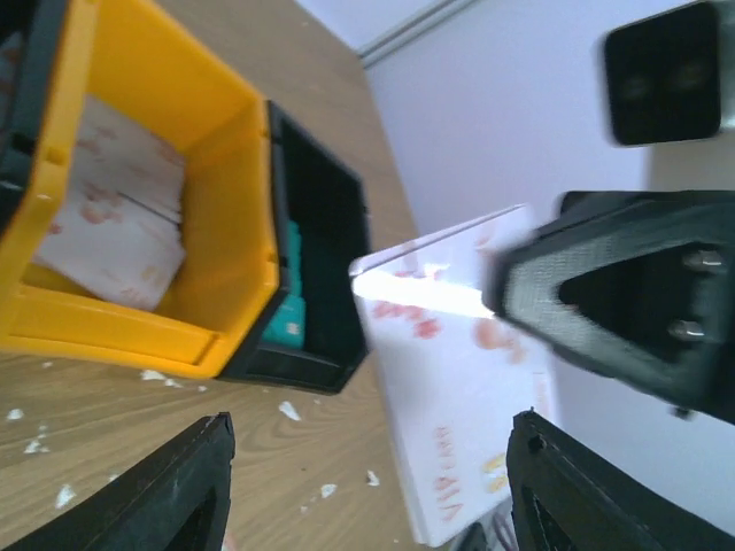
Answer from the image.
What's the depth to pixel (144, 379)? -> Approximately 24.8 centimetres.
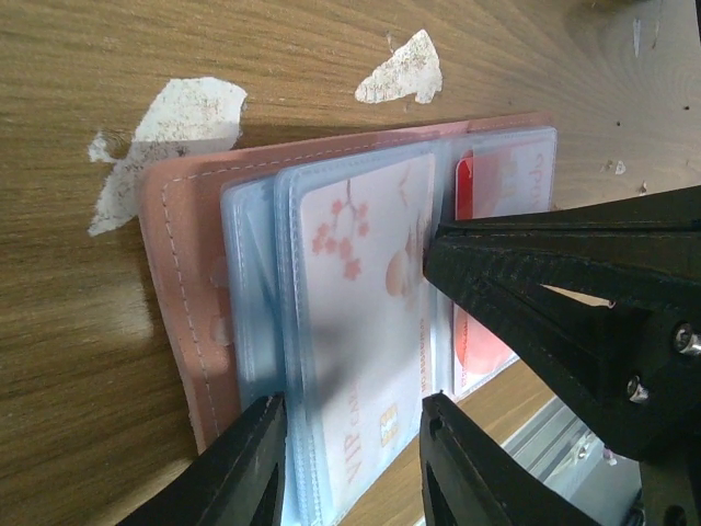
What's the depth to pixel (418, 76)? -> Approximately 11.6 centimetres.
